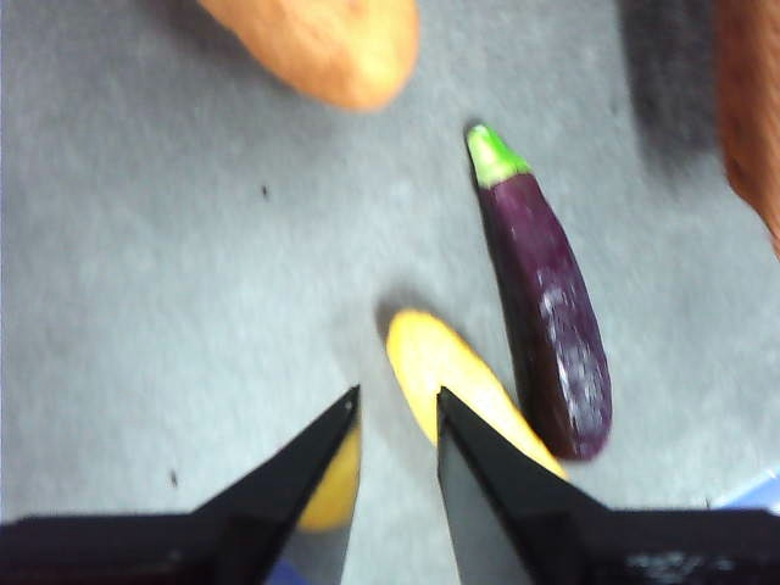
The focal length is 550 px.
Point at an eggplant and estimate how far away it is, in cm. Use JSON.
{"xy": [558, 360], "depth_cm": 25.3}
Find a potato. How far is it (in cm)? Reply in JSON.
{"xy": [345, 51], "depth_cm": 19.0}
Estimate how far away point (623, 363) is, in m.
0.31
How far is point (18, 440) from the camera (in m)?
0.20
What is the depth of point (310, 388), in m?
0.24
